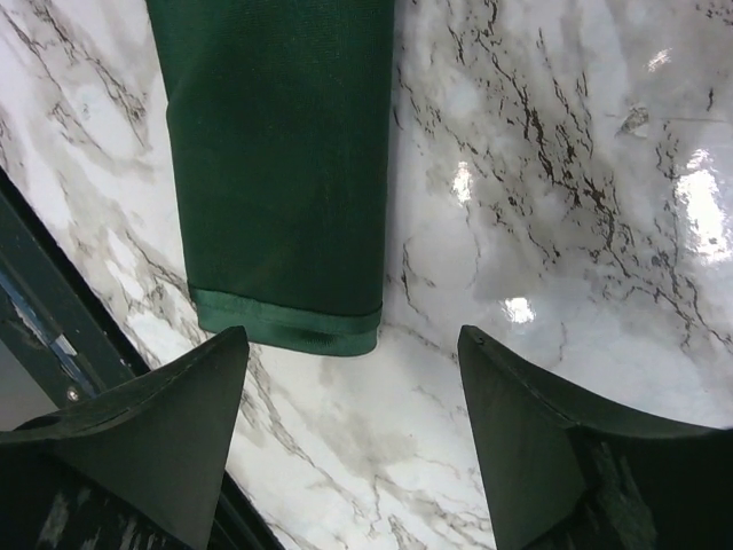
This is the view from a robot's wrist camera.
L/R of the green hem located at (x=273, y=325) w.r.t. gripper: left
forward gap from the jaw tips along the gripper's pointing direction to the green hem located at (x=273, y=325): 0.015 m
